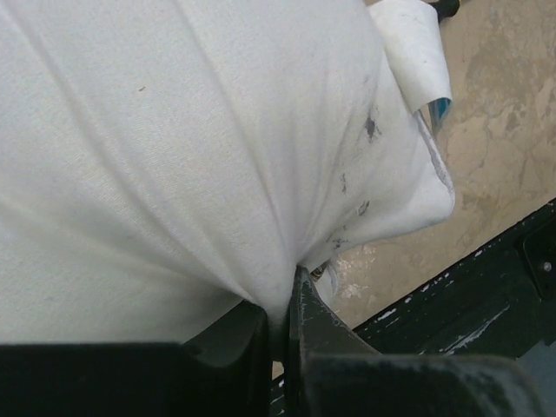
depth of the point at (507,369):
32 millimeters
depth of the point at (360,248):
306 millimeters
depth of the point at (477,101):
352 millimeters
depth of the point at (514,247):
352 millimeters
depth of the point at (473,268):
335 millimeters
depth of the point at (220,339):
84 millimeters
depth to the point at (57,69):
119 millimeters
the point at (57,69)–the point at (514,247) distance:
391 millimeters
